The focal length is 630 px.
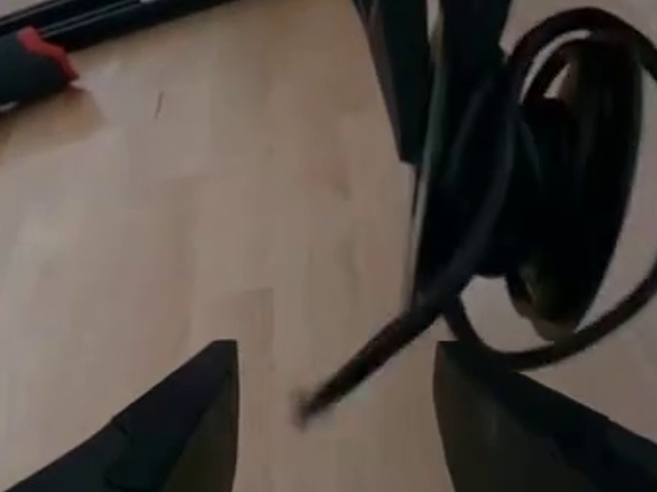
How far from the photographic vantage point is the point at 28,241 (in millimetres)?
384

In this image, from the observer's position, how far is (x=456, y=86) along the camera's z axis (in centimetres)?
14.6

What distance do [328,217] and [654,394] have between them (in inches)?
6.54

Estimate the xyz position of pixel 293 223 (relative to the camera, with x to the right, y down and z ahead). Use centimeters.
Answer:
(-1.9, -1.2, 33.3)

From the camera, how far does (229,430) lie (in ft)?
0.308

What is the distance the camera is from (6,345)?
1.092ft

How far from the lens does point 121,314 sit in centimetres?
32.5

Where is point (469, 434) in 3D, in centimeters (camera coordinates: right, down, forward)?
(2.0, 2.7, 9.1)

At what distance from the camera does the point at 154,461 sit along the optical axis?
0.063 metres

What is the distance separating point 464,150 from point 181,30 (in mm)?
425

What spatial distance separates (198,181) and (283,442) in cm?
18.0

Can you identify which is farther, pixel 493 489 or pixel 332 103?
pixel 332 103

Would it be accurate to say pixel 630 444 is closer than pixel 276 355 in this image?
Yes

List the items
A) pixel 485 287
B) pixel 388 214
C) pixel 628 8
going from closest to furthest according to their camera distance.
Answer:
pixel 485 287 → pixel 388 214 → pixel 628 8

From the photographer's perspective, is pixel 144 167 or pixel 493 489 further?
pixel 144 167

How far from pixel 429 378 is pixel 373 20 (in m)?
0.154

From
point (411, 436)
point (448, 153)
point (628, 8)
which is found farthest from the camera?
point (628, 8)

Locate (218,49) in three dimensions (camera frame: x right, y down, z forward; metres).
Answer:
(-0.083, -0.147, 0.468)

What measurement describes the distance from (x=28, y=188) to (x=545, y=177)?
385 mm

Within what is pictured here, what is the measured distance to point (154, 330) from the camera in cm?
31.3

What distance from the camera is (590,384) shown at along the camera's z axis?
242mm

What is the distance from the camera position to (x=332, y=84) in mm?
401

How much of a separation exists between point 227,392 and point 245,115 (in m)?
0.336
